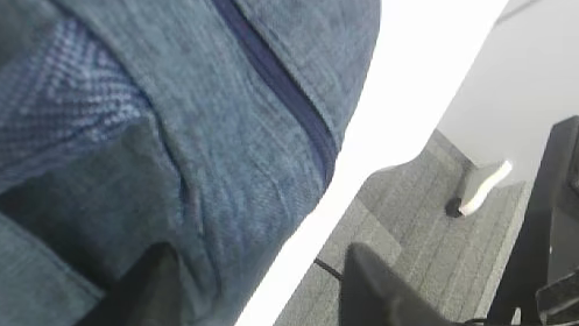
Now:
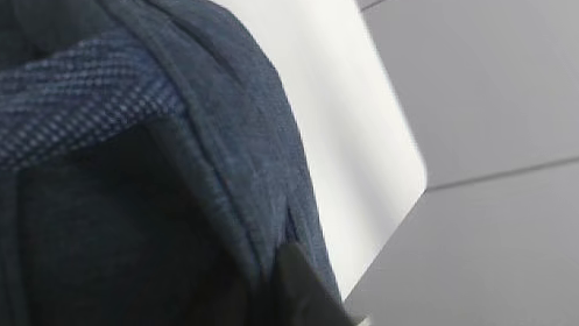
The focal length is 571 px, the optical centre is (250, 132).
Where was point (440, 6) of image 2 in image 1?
out of view
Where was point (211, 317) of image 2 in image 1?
on the gripper
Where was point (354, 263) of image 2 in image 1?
[471, 9]
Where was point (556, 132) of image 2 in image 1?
out of view
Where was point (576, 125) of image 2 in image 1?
out of view
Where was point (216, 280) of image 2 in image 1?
on the gripper
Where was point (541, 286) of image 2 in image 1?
out of view
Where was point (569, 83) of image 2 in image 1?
out of view
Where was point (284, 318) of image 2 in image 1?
on the gripper
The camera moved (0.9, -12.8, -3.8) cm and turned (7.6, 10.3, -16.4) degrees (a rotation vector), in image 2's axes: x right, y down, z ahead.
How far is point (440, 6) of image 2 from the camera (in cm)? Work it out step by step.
In image 1: out of view, so can't triangulate
Depth by eye ≈ 75.2 cm
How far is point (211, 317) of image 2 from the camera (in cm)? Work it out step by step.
In image 1: it moves with the camera, so can't triangulate
Depth by eye ≈ 8.8 cm
